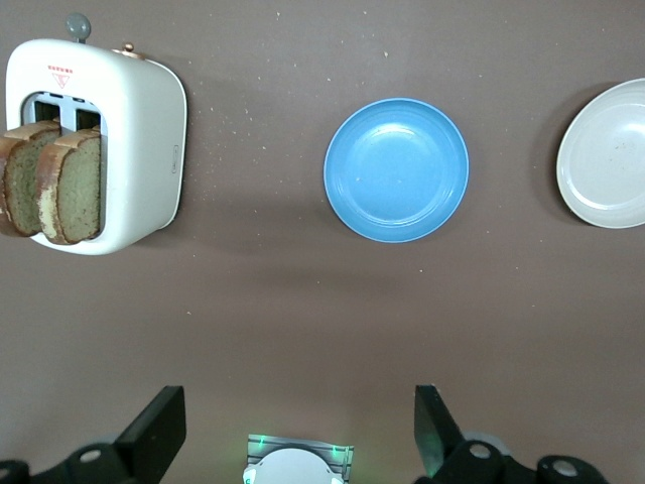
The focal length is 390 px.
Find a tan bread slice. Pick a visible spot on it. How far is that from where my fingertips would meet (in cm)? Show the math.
Where the fingertips would meet: at (301, 394), depth ≈ 16.4 cm
Tan bread slice: at (23, 143), depth ≈ 35.6 cm
Ahead = object depth − fingertip depth = 35.6 − 16.4 = 19.2 cm
Right of the fingertips ≈ -26.8 cm
Down from the fingertips ≈ -15.7 cm
Distance = √(ahead² + right² + down²) = √(19.2² + (-26.8)² + (-15.7)²) = 36.5 cm
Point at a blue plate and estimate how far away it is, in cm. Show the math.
Pixel: (397, 155)
Edges: (325, 170), (468, 170)
Size in pixels = 468 − 325 = 143 px
Real size ≈ 19.8 cm
Depth = focal length × real size / size in pixels = 390 × 19.8 / 143 = 54.0 cm
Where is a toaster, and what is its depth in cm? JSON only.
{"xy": [88, 86], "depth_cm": 38.4}
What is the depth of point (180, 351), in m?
0.664
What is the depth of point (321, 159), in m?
0.559
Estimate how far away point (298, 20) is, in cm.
50.5
